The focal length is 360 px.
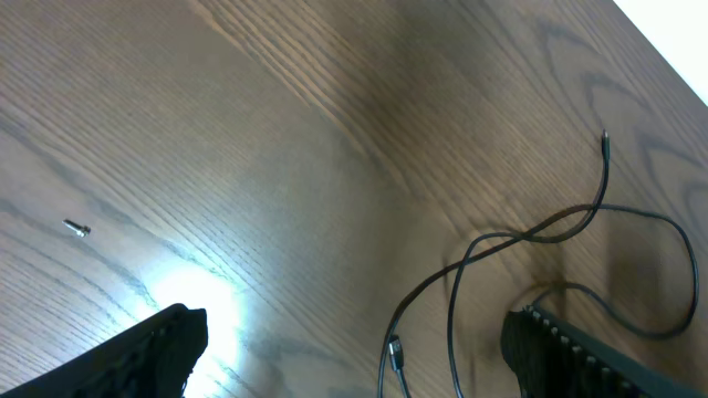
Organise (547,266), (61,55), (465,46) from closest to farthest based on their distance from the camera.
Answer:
(61,55), (465,46), (547,266)

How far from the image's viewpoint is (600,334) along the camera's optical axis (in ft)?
1.457

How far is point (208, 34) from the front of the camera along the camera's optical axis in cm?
34.5

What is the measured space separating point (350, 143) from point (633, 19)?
15.46 inches

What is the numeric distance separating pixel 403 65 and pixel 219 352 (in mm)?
350

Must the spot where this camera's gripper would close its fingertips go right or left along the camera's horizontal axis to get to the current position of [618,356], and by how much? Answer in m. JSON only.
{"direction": "right", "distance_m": 0.051}

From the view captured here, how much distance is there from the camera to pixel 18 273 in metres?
0.319

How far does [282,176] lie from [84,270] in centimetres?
20.1

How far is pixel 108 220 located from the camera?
13.07 inches

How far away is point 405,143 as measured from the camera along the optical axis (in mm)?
387

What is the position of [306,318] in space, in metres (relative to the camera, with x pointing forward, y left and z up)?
(0.371, 0.051, -0.123)

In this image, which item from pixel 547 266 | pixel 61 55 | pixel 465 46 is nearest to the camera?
pixel 61 55

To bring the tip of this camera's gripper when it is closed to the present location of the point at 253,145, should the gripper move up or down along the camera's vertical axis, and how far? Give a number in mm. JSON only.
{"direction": "up", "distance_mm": 87}

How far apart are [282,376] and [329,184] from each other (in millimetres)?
204

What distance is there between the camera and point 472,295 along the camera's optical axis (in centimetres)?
40.7

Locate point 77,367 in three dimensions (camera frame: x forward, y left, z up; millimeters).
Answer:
(63, 49, -30)

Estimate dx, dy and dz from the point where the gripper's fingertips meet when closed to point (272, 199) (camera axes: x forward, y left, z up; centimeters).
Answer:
(26.6, 8.3, 3.4)

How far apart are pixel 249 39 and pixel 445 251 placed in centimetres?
30.1

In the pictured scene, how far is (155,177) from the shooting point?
0.339 m

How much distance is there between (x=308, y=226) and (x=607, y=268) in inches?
14.78

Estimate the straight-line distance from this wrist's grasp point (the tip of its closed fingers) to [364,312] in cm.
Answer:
30.0

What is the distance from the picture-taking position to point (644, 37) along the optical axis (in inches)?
17.63

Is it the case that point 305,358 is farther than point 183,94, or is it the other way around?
point 305,358

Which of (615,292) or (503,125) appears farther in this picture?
(615,292)

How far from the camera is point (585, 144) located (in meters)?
0.434

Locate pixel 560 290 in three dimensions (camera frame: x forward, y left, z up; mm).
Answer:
(431, -246, -109)

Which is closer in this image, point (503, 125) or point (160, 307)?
point (160, 307)
